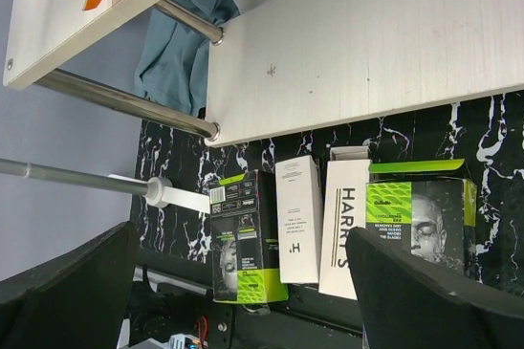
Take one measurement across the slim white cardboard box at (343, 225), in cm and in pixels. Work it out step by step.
True span: about 18.2 cm
Endpoints: (337, 296), (350, 146)
Span in pixels = sqrt((350 - 337)^2 + (296 - 146)^2) = 151 px
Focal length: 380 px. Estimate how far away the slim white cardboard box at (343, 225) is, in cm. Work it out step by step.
Distance = focal length * true span / span in pixels = 380 * 18.2 / 151 = 45.8 cm
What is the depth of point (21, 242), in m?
0.725
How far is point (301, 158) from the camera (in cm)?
50.0
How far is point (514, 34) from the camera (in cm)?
32.9
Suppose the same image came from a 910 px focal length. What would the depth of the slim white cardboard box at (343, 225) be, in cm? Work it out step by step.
Distance = focal length * true span / span in pixels = 910 * 18.2 / 151 = 109.7 cm
